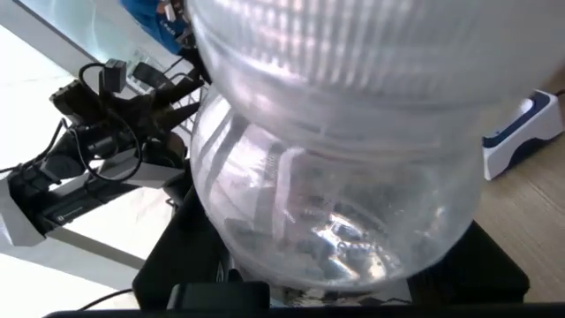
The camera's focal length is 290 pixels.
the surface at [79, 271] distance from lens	164.7 cm.
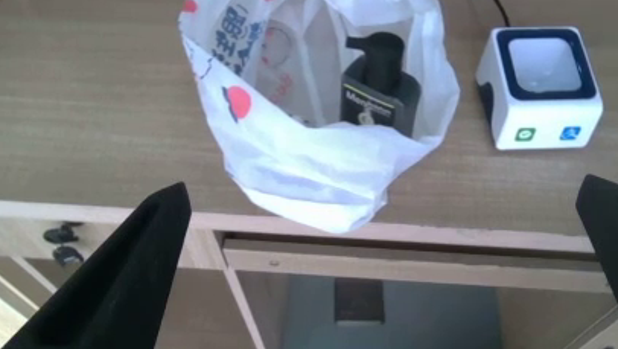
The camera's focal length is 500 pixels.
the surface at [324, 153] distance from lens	40.2 cm.
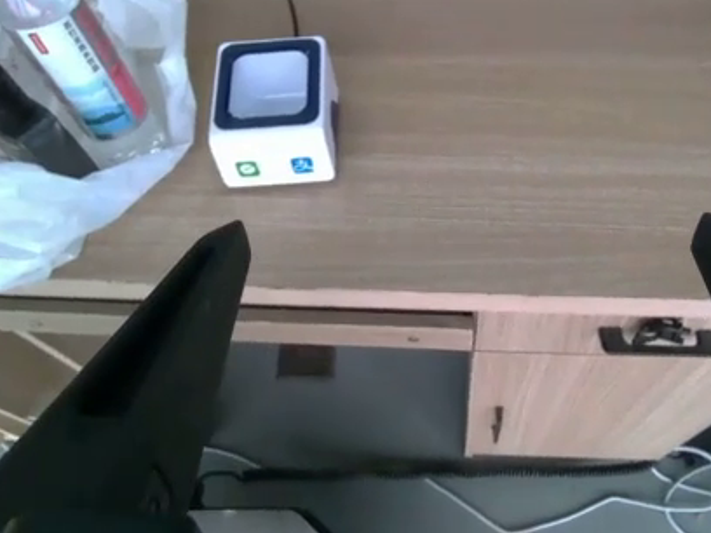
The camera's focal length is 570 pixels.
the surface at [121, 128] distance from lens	48.7 cm.
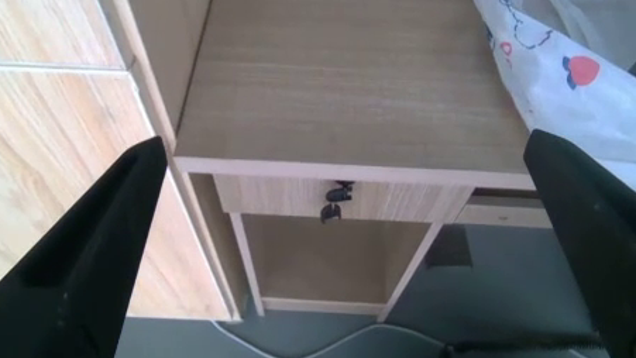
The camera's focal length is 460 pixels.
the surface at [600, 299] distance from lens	10.1 cm.
